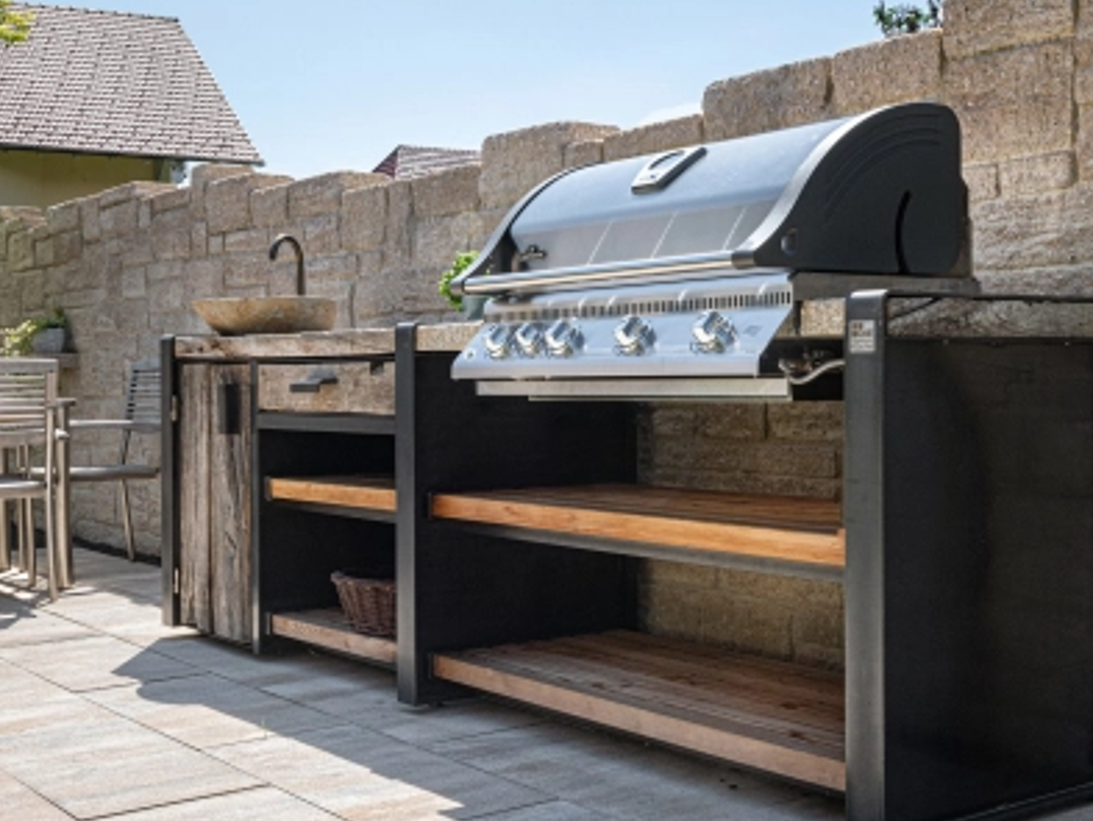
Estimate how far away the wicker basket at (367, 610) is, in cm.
452.7
